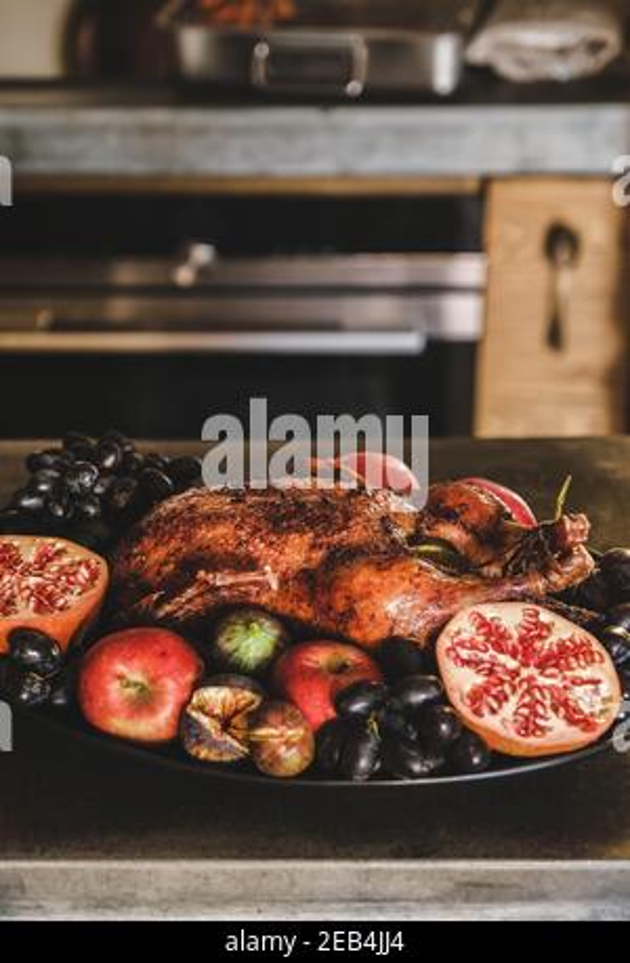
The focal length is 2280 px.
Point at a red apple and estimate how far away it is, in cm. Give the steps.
Location: (139, 685)
Edges: (87, 718), (192, 647)
Apparent size = sqrt((192 - 87)^2 + (718 - 647)^2) = 127 px
Actual size ≈ 6.7 cm
Distance from the camera = focal length * actual size / apparent size = 2280 * 6.7 / 127 = 120.3 cm
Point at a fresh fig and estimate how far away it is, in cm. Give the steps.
Location: (219, 720)
Edges: (200, 760), (242, 678)
Apparent size = sqrt((242 - 200)^2 + (760 - 678)^2) = 92 px
Actual size ≈ 4.8 cm
Distance from the camera = focal length * actual size / apparent size = 2280 * 4.8 / 92 = 119.0 cm
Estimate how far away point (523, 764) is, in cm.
117.6
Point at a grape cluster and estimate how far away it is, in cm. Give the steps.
Location: (397, 726)
Edges: (322, 726), (486, 745)
Apparent size = sqrt((486 - 322)^2 + (745 - 726)^2) = 165 px
Actual size ≈ 8.5 cm
Distance from the camera = focal length * actual size / apparent size = 2280 * 8.5 / 165 = 117.5 cm
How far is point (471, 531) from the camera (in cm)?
137.0
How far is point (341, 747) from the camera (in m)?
1.170
